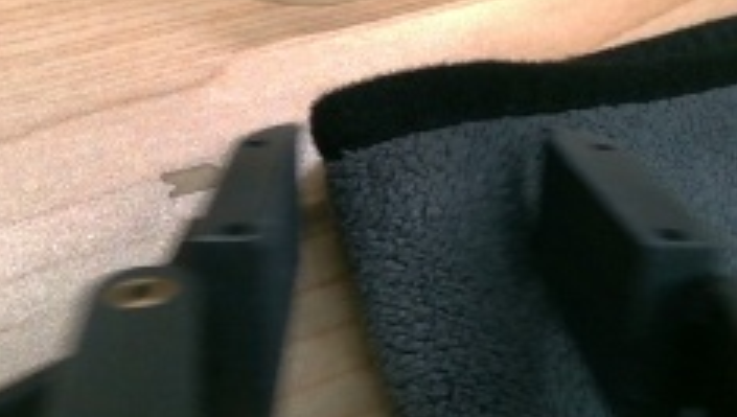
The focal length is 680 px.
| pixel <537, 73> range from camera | 12.0 centimeters |
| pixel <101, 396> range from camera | 5.5 centimeters |
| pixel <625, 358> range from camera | 7.7 centimeters |
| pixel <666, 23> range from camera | 16.4 centimeters |
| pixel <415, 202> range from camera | 9.9 centimeters |
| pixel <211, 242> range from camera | 7.0 centimeters |
